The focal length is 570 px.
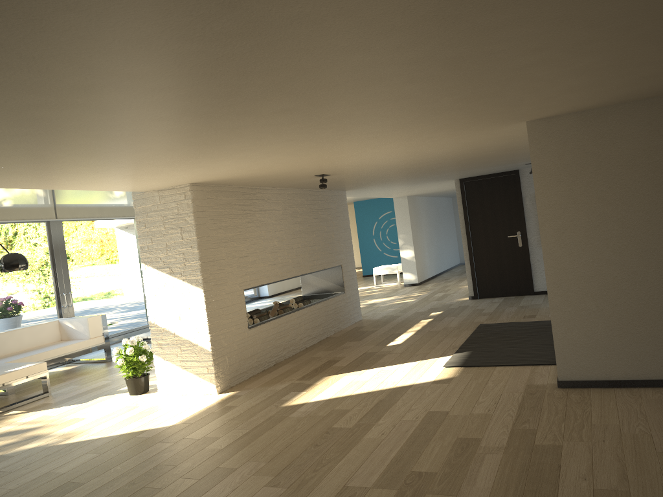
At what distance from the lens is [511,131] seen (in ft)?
15.0

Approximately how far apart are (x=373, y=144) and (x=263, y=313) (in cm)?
305

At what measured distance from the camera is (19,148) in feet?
9.54

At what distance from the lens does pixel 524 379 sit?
14.8 feet

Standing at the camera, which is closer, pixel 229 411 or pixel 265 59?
pixel 265 59

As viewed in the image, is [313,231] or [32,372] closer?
[32,372]

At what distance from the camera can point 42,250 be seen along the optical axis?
8.47 m

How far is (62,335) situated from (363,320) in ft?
13.8

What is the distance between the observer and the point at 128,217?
32.9 ft

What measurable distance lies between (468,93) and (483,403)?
222 centimetres

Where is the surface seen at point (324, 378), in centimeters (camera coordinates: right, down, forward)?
(-6, 128, 536)

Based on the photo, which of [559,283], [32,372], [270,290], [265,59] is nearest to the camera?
[265,59]

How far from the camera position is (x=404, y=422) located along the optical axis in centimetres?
386

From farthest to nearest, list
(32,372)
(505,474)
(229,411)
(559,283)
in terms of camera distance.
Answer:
(32,372)
(229,411)
(559,283)
(505,474)

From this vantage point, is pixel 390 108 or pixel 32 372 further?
pixel 32 372

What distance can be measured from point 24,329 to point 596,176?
267 inches

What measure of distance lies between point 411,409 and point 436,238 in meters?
10.4

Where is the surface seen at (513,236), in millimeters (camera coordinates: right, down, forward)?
(2822, -71, 8890)

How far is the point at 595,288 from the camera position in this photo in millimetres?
4035

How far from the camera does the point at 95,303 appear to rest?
925 centimetres

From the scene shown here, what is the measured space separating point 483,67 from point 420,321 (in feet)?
18.4

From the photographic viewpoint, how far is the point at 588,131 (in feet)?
13.1

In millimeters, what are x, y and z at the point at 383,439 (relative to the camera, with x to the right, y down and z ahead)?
(327, 1248, 3606)
